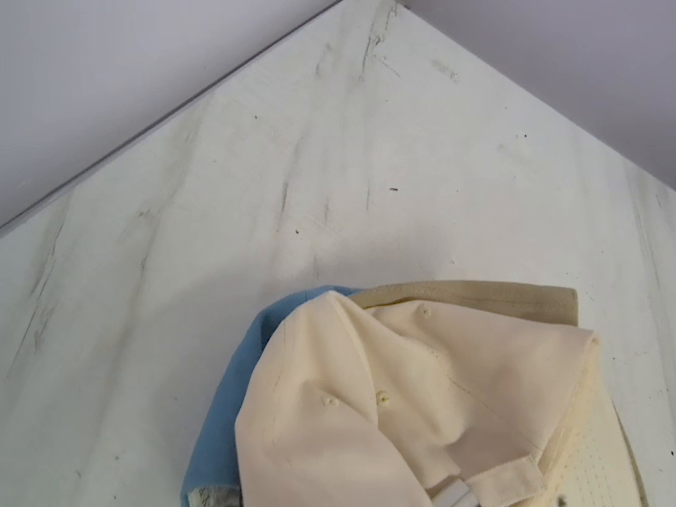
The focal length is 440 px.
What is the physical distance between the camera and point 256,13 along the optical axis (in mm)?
427

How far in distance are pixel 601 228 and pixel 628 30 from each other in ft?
0.713

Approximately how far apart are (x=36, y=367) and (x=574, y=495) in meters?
0.351

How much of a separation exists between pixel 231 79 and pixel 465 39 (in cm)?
34.4

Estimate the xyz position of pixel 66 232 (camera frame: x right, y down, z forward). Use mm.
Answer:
(-187, -13, 302)

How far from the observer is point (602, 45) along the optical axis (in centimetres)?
51.1

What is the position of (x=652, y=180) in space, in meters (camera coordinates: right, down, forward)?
(0.343, -0.072, 0.486)

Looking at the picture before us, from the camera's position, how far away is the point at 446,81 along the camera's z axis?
48.8cm

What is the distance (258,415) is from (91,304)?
16.7cm

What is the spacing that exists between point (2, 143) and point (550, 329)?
0.344m

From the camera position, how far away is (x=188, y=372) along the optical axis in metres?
0.271

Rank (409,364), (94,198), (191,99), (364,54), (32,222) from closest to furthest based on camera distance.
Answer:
(409,364) < (32,222) < (94,198) < (191,99) < (364,54)

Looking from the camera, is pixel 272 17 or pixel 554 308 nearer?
pixel 554 308

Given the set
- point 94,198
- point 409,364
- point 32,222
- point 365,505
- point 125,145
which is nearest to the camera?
point 365,505

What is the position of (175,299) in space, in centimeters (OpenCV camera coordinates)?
(-11.1, 3.0, 29.4)

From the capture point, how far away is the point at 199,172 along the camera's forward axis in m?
0.353

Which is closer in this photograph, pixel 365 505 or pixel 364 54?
pixel 365 505

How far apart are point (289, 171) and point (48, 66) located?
0.568 ft

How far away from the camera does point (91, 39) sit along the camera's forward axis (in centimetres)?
29.8

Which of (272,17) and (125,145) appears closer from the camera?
(125,145)

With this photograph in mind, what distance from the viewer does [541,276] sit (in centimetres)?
37.9

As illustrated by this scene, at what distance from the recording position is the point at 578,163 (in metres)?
0.469

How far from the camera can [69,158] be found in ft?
1.085
